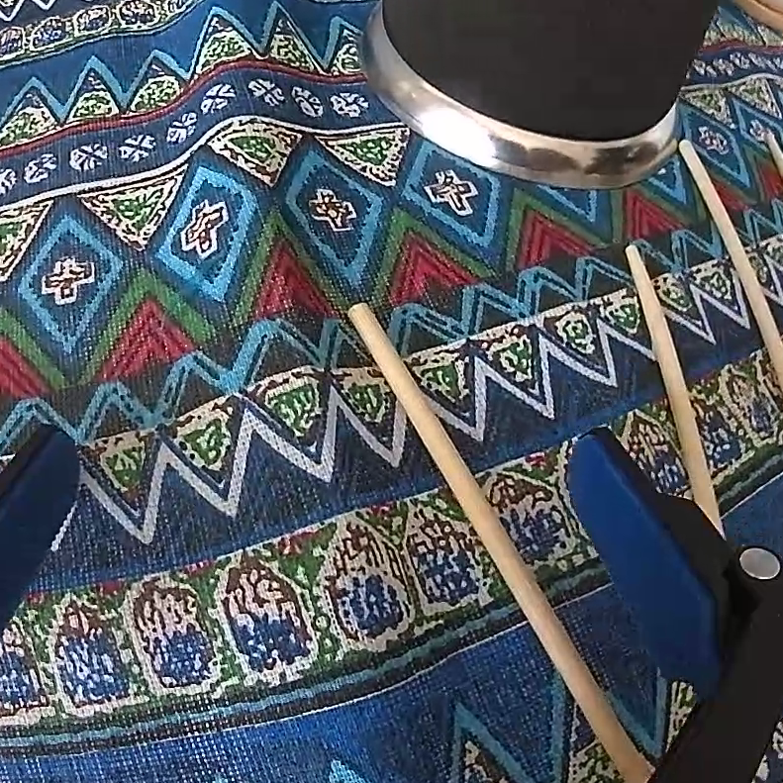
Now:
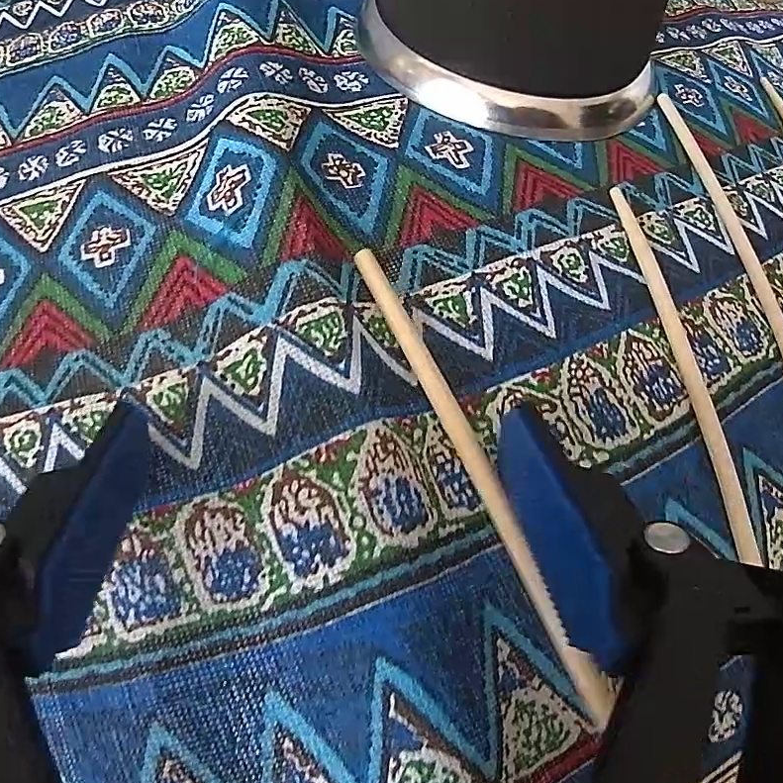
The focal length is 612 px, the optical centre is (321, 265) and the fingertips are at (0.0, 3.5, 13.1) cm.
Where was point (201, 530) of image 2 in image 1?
[150, 610]
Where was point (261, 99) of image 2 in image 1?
[247, 124]
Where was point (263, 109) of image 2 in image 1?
[248, 135]
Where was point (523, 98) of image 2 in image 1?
[536, 137]
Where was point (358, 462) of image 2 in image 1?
[325, 558]
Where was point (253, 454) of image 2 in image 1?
[210, 534]
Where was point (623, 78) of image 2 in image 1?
[648, 119]
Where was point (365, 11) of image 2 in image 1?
[371, 24]
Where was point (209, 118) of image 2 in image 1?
[190, 140]
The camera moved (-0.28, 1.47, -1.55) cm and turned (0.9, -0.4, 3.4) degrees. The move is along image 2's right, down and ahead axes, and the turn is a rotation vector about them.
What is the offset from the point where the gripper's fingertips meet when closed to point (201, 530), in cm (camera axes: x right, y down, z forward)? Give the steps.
Same point in image 1: (150, 610)
Lens distortion: too large to triangulate
Depth ≈ 11.2 cm
Right of the camera ≈ -2.4 cm
Down from the camera ≈ 5.3 cm
From the fingertips = (right, down, depth) − fingertips = (-2.4, 5.3, 11.2) − (0.0, 3.5, 13.1) = (-2.4, 1.8, -1.9) cm
Between the fingers? maybe
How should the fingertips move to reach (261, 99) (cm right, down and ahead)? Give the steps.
Same point in image 1: (247, 124)
Lens distortion: small
Corrected for the turn = (247, 124) rotated by (-0.9, 0.4, -3.4) degrees = (244, 139)
Shift in y = 139 − 99 = 40 px
Pixels from centre = 139 − 265 = -126 px
Depth = (focal length × move down − pixels from centre × move ahead) ÷ shift = (612 × 1.47 − (-126) × (-1.55)) ÷ 40 = (899.64 − 195.3) ÷ 40 = 704.34 ÷ 40 = 17.6 cm
Right of the camera = (x − centre x) × depth ÷ focal length = (261 − 321) × 17.6 ÷ 612 = -1.7 cm
Down from the camera = (y − centre y) × depth ÷ focal length = (99 − 265) × 17.6 ÷ 612 = -4.8 cm
From the fingertips = (right, down, depth) − fingertips = (-1.7, -4.8, 17.6) − (0.0, 3.5, 13.1) = (-1.7, -8.3, 4.5) cm
Between the fingers? no
